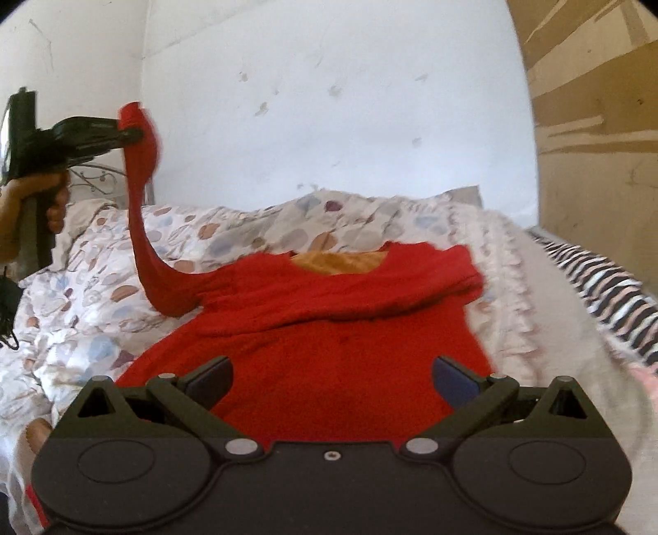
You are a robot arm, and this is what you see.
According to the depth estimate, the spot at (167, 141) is 158.5 centimetres from the camera.
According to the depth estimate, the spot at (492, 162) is 120.3 centimetres from the camera.
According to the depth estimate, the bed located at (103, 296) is 50.2 centimetres from the camera.
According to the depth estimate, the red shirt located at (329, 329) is 30.6 centimetres from the camera.
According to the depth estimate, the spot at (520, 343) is 25.5 centimetres from the camera.
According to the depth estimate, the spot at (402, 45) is 111.6 centimetres from the camera.
